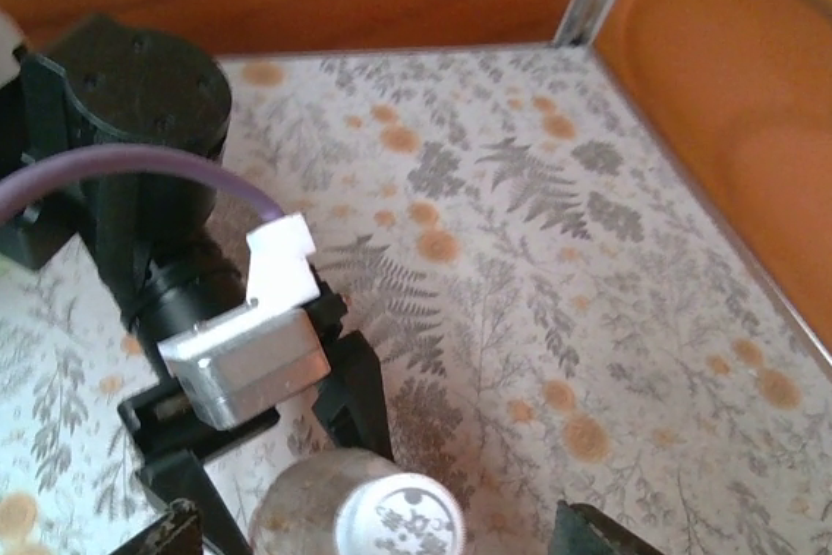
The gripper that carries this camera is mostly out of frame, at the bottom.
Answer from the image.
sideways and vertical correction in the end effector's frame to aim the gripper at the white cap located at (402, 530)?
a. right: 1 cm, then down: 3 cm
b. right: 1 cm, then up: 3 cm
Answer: a
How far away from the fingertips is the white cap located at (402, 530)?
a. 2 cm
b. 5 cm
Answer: b
